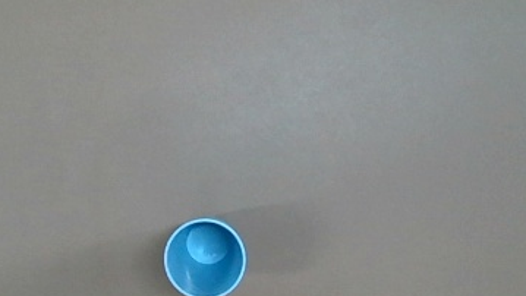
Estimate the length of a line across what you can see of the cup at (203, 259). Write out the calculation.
Real size ≈ 8.5 cm
Endpoints: (164, 259), (246, 259)
Size in the image = 246 − 164 = 82 px
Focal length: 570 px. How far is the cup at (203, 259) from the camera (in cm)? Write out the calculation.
Depth = focal length × real size / size in the image = 570 × 8.5 / 82 = 59.1 cm
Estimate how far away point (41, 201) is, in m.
0.64
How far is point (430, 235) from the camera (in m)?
0.64
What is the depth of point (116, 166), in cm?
63.3
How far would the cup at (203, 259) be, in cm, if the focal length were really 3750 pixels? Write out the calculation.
Depth = focal length × real size / size in the image = 3750 × 8.5 / 82 = 388.7 cm
